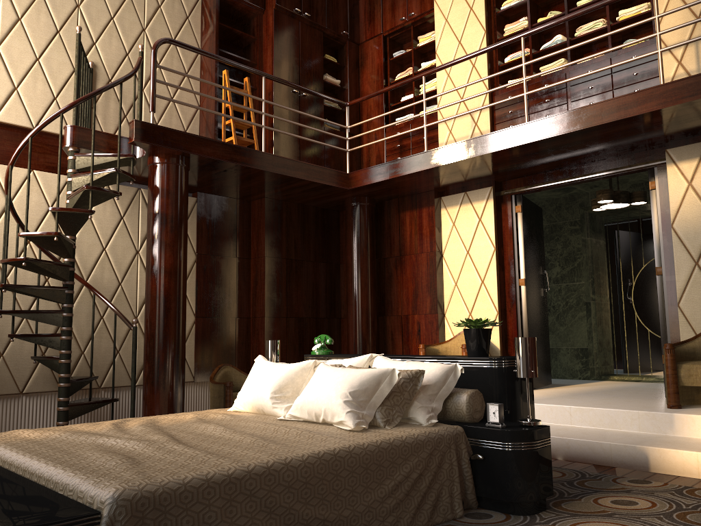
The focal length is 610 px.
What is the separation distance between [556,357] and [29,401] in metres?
5.20

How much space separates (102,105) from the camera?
17.5 ft

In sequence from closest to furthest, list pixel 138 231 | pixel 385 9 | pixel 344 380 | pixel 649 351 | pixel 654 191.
pixel 344 380 → pixel 654 191 → pixel 138 231 → pixel 649 351 → pixel 385 9

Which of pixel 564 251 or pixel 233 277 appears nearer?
pixel 233 277

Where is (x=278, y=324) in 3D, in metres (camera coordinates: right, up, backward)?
(-0.73, -0.62, -6.17)

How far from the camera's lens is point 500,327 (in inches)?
217

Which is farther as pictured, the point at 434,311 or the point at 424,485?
the point at 434,311

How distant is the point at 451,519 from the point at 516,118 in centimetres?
404

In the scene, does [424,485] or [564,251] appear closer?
[424,485]

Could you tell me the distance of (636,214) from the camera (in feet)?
21.5

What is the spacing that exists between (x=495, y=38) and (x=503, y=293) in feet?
8.09

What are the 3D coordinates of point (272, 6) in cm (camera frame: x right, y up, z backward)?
(-81, 266, -629)

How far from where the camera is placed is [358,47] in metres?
7.15

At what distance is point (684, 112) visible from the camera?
3.99m

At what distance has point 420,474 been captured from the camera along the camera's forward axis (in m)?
2.44

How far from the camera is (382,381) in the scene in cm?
269

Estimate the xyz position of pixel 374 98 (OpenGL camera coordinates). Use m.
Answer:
(0.27, 1.87, -6.89)

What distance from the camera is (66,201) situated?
4493 millimetres

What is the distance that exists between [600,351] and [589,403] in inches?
97.5

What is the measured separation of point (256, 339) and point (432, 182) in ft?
7.67

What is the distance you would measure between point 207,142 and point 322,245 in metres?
2.18

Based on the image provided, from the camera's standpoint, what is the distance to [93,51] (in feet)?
17.5

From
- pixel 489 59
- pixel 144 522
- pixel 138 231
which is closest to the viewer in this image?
pixel 144 522
